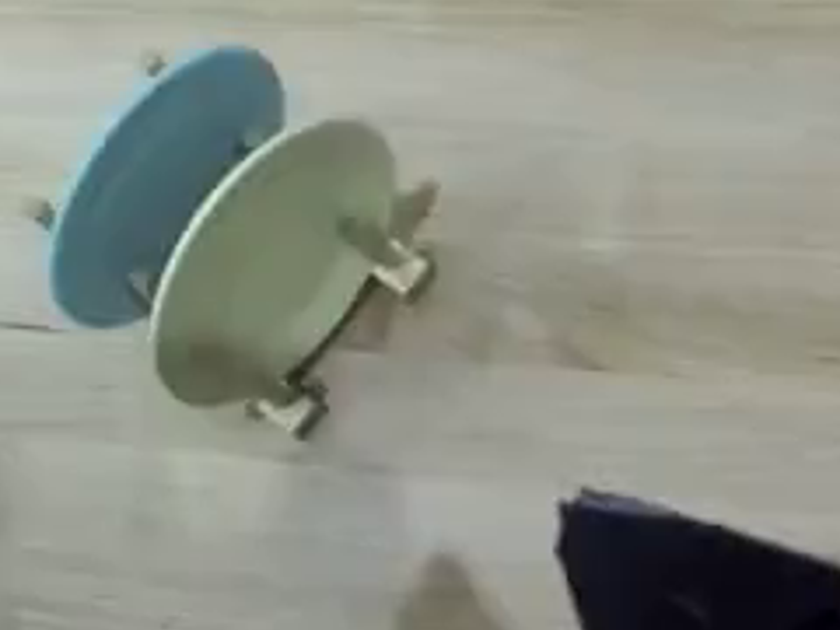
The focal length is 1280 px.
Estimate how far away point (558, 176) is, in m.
0.490
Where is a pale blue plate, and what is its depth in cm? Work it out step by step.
Location: (159, 159)
Endpoints: (60, 309), (251, 49)
Apparent size = √((251 − 60)² + (309 − 49)²) = 323 px
Physical size ≈ 10.7 cm
Distance = focal length × physical size ÷ apparent size = 1280 × 10.7 ÷ 323 = 42.4 cm
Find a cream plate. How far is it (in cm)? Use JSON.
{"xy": [274, 253], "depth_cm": 43.8}
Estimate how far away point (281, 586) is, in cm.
49.0
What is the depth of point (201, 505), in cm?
50.3
